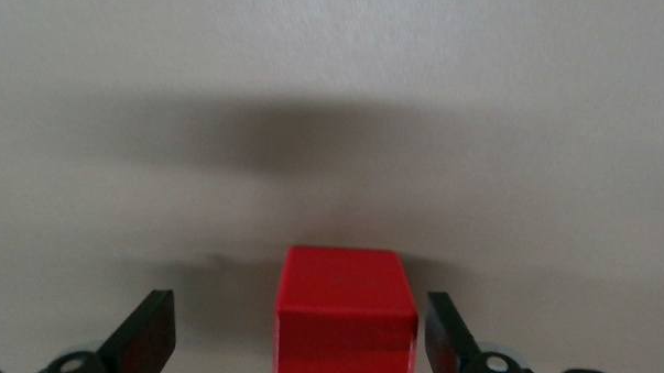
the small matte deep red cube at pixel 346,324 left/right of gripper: Right.
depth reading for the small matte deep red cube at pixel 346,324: 6 inches.
